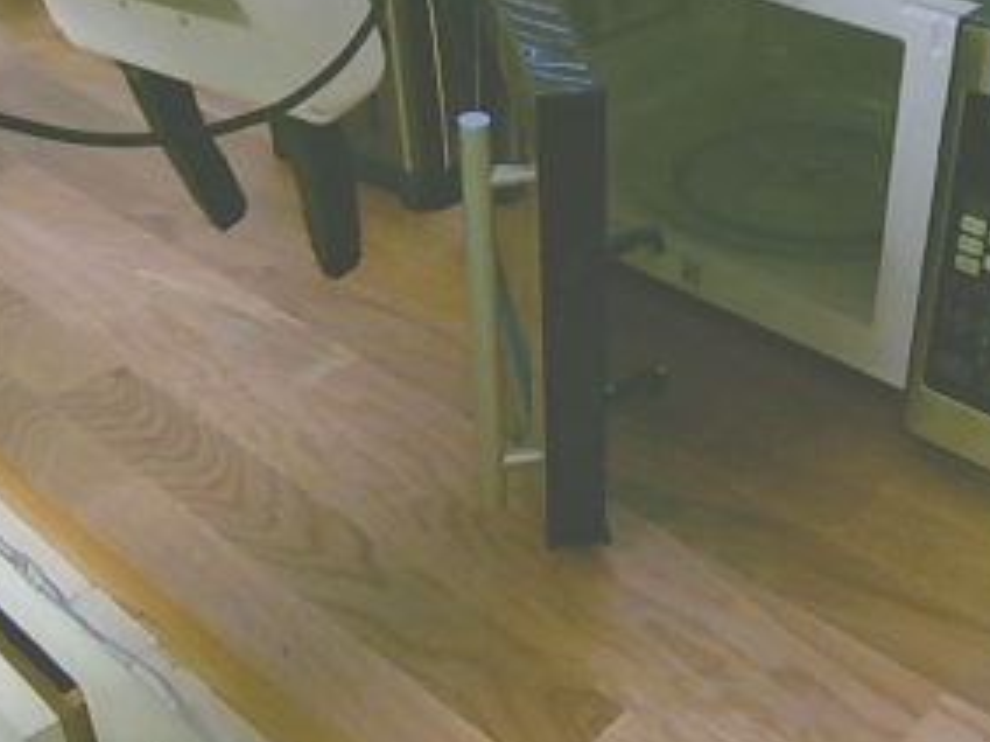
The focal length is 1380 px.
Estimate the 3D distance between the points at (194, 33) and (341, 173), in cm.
8.5
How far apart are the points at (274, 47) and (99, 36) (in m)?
0.139
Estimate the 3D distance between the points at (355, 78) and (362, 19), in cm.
2.3
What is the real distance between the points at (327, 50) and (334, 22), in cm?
1.1
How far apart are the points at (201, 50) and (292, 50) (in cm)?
7.3
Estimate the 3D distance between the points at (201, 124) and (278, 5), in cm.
16.7
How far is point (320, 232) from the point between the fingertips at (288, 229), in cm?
5.1
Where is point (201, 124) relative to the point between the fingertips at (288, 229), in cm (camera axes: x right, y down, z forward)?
-4.0, -4.9, -0.5
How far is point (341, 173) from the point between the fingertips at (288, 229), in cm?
7.1
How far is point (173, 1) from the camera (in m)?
0.558
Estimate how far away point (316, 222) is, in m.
0.606
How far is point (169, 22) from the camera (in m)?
0.570
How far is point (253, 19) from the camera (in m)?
0.525
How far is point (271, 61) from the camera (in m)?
0.534
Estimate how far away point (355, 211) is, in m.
0.616
